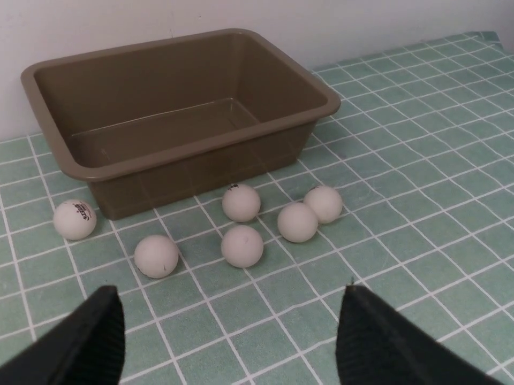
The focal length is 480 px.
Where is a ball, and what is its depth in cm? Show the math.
Position in the image: (74, 218)
Edge pixels: (53, 220), (96, 220)
Size in pixels = 96 - 53 = 43 px
True size ≈ 4.0 cm
Depth = focal length · true size / size in pixels = 480 · 4.0 / 43 = 44.7 cm
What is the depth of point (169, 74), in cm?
63.4
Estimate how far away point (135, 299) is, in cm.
42.9
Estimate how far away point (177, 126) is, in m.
0.64
